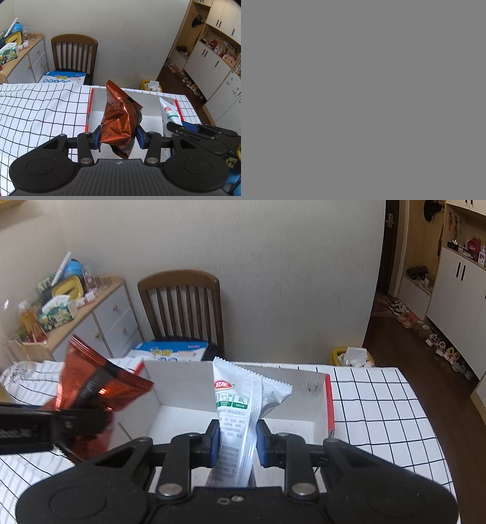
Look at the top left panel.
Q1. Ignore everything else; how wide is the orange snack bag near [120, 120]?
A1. ~46 mm.

